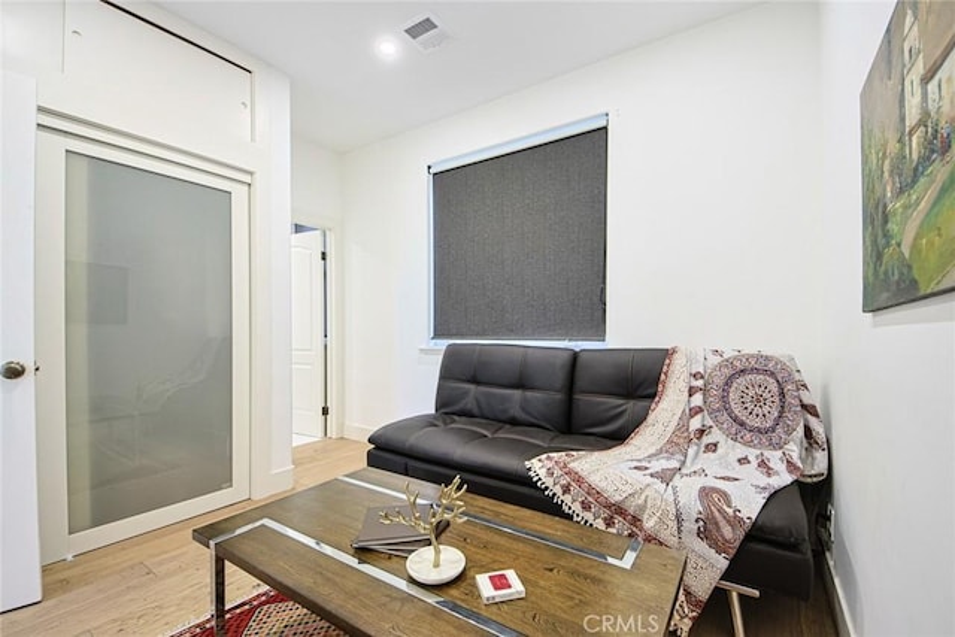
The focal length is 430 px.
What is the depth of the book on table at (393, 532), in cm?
125.0
